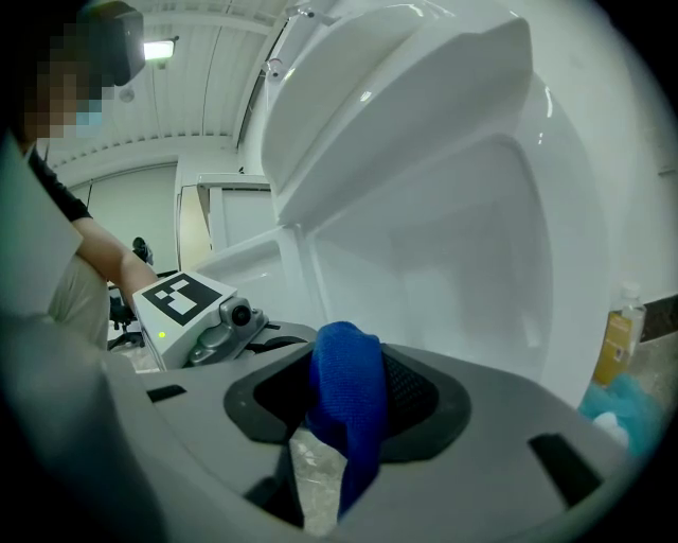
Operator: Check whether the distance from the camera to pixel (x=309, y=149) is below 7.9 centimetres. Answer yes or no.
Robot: No
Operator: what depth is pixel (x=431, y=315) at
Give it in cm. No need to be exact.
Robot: 27 centimetres
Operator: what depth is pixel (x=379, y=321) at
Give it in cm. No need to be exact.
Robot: 28 centimetres
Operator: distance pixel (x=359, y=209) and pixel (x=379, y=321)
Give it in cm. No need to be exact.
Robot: 21 centimetres
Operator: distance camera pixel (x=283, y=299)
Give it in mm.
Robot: 282 millimetres
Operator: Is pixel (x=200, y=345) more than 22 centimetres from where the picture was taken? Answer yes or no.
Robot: No
